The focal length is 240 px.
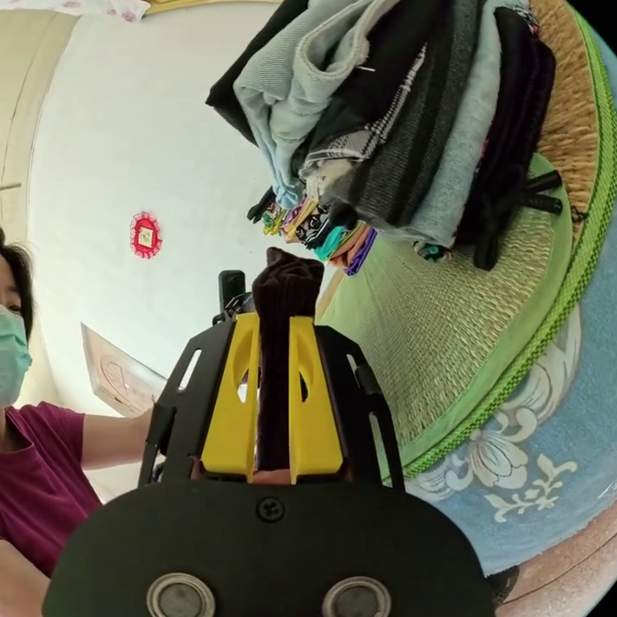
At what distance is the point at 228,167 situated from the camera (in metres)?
1.15

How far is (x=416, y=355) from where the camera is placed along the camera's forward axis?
31.5 cm

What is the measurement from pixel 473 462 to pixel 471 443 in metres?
0.02

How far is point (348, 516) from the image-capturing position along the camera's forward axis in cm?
4.2

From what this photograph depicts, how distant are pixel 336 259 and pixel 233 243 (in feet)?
2.29

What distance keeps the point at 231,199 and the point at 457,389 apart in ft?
4.44

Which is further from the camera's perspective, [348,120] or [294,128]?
[294,128]

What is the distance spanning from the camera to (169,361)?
1.86 m

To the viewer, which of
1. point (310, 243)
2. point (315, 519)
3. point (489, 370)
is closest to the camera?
point (315, 519)

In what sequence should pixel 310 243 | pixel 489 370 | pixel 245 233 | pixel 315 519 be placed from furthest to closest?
pixel 245 233 → pixel 310 243 → pixel 489 370 → pixel 315 519

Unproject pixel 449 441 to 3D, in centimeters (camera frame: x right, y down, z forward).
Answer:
(13.4, 11.8, 18.8)

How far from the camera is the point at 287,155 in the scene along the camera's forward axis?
367mm

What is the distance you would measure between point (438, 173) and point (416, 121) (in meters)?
0.05

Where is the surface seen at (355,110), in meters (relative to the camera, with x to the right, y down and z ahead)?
(0.046, -0.169, 0.172)

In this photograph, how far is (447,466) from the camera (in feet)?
0.61

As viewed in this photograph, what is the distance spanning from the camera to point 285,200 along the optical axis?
683 mm

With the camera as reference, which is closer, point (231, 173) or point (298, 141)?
point (298, 141)

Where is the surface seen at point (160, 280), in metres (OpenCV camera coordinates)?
(-1.010, -0.205, 1.492)

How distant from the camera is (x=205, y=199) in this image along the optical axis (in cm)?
123.3

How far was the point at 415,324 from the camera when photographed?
356mm

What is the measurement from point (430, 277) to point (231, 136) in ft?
4.12

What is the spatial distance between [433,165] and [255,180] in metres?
1.19

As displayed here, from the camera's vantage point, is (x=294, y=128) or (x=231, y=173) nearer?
(x=294, y=128)
